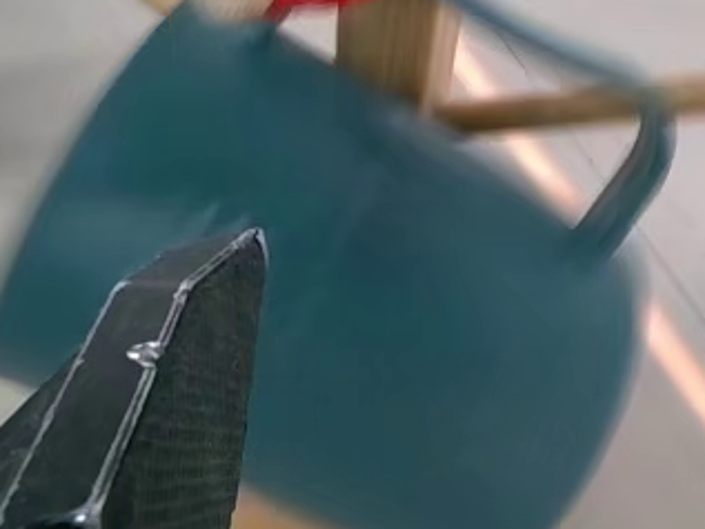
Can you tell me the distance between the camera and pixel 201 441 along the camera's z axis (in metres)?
0.081

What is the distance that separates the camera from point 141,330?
7.4 cm

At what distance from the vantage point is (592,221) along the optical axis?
17.8 centimetres

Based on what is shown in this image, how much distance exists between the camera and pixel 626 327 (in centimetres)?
17.6

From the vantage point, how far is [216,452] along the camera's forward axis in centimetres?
8.6

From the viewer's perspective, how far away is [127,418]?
66mm

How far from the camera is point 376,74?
18.4cm
